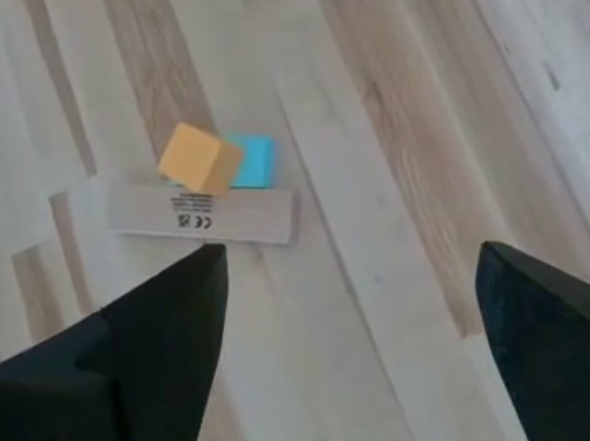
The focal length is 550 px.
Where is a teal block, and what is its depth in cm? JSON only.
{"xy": [251, 159], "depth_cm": 31.1}
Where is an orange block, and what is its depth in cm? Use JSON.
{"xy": [194, 159], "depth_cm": 28.7}
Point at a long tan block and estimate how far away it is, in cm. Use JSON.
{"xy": [201, 212], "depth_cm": 31.8}
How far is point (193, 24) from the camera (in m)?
0.348
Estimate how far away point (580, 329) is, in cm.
7.3
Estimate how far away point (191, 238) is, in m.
0.334
